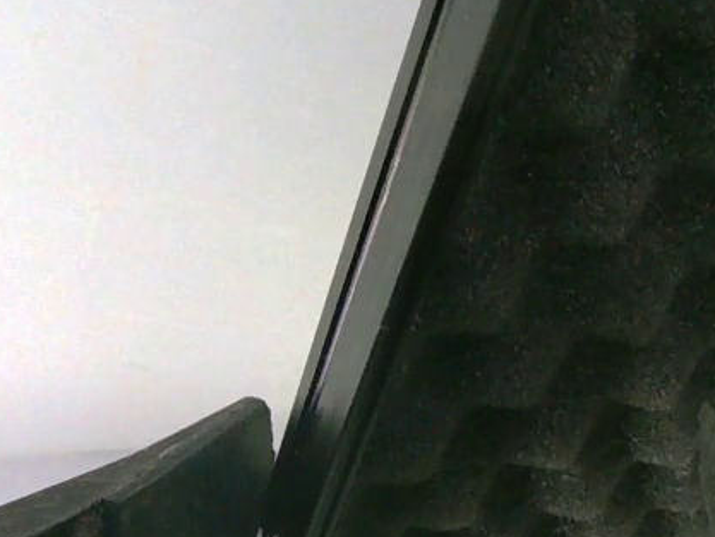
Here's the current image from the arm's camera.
Along the camera's viewing axis, the point at (213, 127) is thirty-nine centimetres out.
Measured from the camera, the point at (621, 482) is sixteen centimetres away.
Relative to the camera, the point at (568, 50) sits at a depth of nine centimetres.
